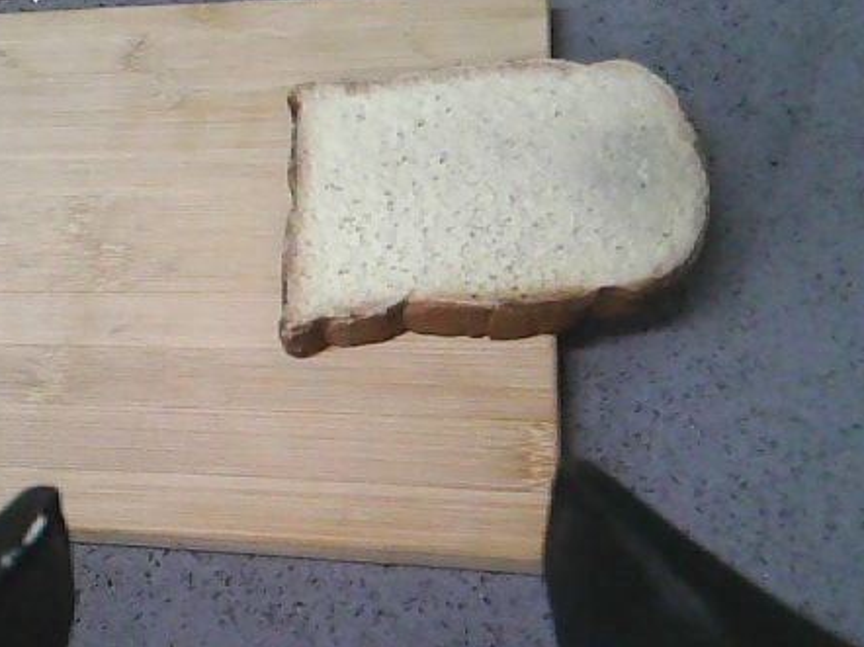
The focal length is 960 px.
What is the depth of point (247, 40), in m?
0.408
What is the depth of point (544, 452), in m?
0.285
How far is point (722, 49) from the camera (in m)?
0.382
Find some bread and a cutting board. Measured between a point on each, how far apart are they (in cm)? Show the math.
Bread: at (509, 198), depth ≈ 31.8 cm
Cutting board: at (4, 290), depth ≈ 35.5 cm
Gap in the image plane ≈ 18.0 cm
Depth gap = 35.5 − 31.8 = 3.7 cm
Total distance = √(gap in the image plane² + depth gap²) = √(18.0² + 3.7²) = 18.4 cm
